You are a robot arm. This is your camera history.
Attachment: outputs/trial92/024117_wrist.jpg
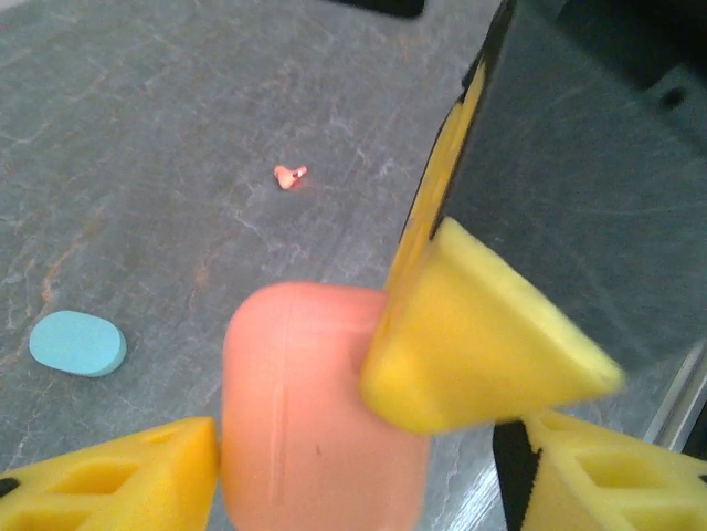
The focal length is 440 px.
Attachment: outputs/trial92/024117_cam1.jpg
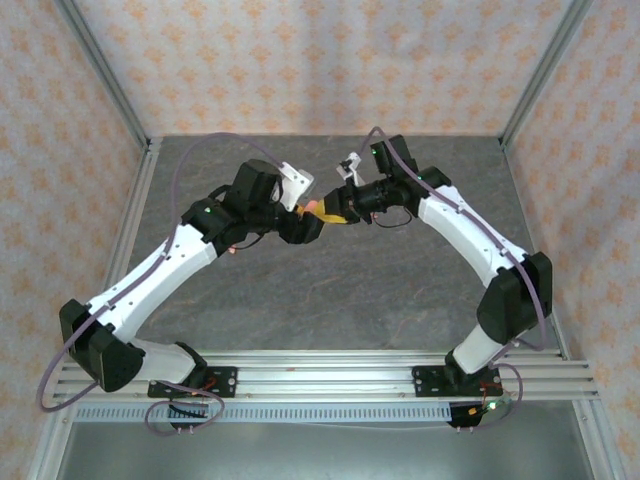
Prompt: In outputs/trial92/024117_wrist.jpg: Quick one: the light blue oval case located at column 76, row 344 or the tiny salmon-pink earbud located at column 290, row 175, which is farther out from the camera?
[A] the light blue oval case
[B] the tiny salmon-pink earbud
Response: B

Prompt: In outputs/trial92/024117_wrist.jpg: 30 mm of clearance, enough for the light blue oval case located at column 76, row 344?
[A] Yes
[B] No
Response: B

